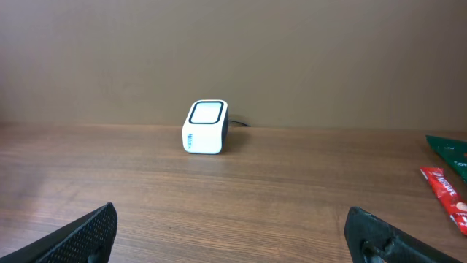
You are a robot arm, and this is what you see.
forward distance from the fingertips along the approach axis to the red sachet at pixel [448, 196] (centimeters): 20.3
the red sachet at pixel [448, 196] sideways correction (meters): right 0.317
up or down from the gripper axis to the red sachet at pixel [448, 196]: down
